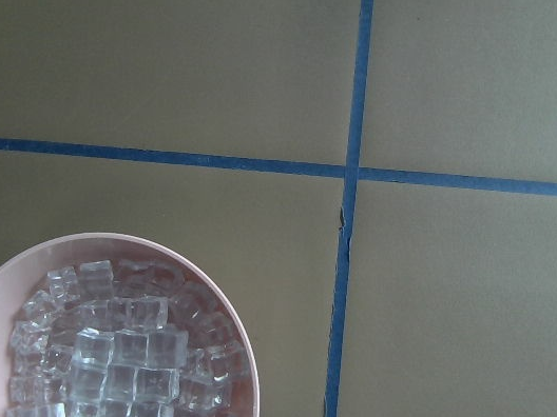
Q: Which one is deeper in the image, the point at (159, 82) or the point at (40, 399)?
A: point at (159, 82)
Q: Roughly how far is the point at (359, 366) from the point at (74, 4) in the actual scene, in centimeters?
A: 38.7
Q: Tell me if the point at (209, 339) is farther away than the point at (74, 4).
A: No
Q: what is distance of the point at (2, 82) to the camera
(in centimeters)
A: 42.1
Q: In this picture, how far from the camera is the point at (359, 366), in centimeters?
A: 37.9
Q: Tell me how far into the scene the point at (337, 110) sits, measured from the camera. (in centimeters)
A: 40.2
